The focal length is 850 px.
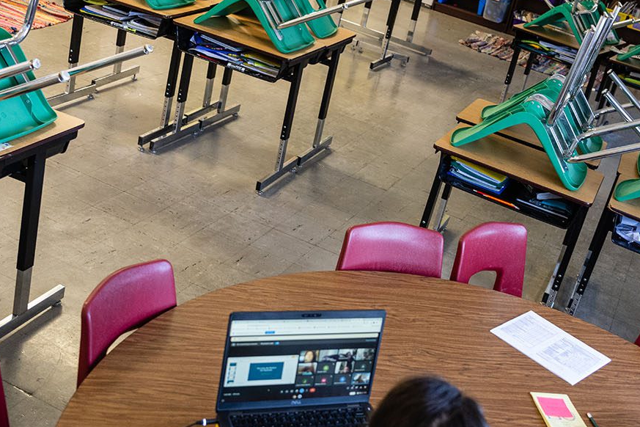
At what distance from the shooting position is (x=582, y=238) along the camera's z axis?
17.5 feet

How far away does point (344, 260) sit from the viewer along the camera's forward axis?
2.73 meters

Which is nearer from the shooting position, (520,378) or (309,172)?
(520,378)

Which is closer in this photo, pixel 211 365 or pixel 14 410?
pixel 211 365

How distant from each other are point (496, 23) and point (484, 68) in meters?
1.81

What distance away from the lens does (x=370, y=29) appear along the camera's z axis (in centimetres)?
856

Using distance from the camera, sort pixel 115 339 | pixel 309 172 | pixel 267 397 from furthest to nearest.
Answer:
pixel 309 172
pixel 115 339
pixel 267 397

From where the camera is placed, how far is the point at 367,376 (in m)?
1.96

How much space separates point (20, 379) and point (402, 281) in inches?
58.5

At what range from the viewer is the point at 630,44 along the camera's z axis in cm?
866

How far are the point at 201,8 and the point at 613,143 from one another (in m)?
3.78

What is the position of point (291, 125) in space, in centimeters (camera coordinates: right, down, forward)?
(-17, -55, 527)

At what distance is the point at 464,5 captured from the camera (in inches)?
403

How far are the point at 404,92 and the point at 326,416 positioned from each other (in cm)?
552

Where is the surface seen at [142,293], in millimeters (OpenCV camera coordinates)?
(-452, 203, 2262)

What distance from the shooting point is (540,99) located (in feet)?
12.5

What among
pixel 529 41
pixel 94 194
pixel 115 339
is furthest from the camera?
pixel 529 41

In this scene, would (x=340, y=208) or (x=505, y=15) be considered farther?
(x=505, y=15)

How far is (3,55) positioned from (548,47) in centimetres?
485

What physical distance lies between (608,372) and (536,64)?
6368 mm

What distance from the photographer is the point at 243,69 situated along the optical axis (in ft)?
15.7

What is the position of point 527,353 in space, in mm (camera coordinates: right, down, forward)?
(604, 407, 2469)

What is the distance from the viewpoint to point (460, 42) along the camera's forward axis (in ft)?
30.1
